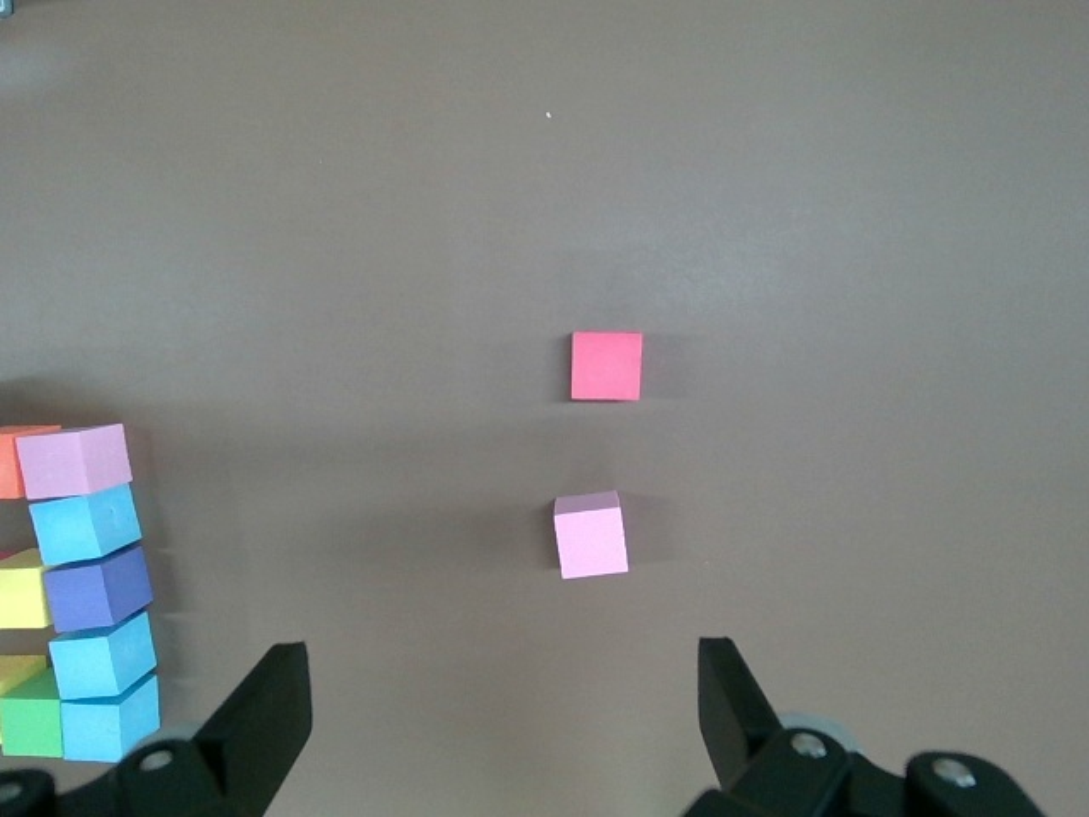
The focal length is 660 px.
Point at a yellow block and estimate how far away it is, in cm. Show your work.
Pixel: (24, 608)
Edge pixels: (26, 550), (26, 627)
Apparent size = 627 − 550 = 77 px
Actual size ≈ 7.6 cm
Depth = focal length × actual size / apparent size = 660 × 7.6 / 77 = 65.1 cm
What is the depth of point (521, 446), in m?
0.644
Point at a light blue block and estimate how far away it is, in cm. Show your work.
Pixel: (99, 662)
Edge pixels: (96, 628), (115, 696)
Apparent size = √((115 − 96)² + (696 − 628)²) = 71 px
Actual size ≈ 6.8 cm
Depth = focal length × actual size / apparent size = 660 × 6.8 / 71 = 63.2 cm
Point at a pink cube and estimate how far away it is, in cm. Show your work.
Pixel: (587, 519)
Edge pixels: (585, 496), (595, 573)
Apparent size = √((595 − 585)² + (573 − 496)²) = 78 px
Actual size ≈ 7.1 cm
Depth = focal length × actual size / apparent size = 660 × 7.1 / 78 = 60.1 cm
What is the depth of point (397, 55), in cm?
60.7
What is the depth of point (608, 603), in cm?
65.7
